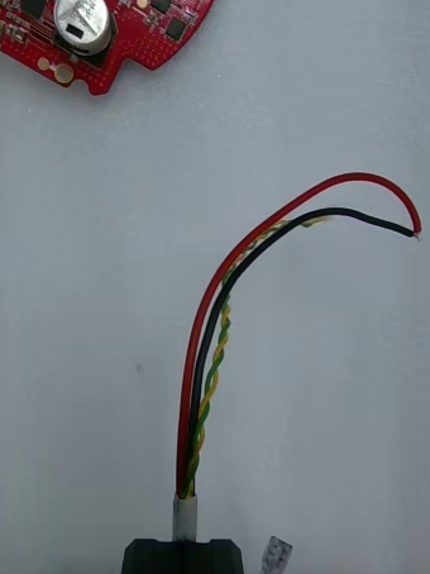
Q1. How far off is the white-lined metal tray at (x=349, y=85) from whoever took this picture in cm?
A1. 17.4 centimeters

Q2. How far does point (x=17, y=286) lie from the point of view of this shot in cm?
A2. 18.4 centimeters

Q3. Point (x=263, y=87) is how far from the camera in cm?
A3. 17.3 centimeters

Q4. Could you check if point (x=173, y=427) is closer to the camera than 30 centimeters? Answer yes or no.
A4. yes

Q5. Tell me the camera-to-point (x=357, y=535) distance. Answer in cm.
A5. 20.8 centimeters

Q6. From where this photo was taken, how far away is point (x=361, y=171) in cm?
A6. 18.0 centimeters

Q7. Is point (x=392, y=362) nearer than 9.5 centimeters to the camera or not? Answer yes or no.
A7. no

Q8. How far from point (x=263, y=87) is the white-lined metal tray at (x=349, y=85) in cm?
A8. 2.9 centimeters

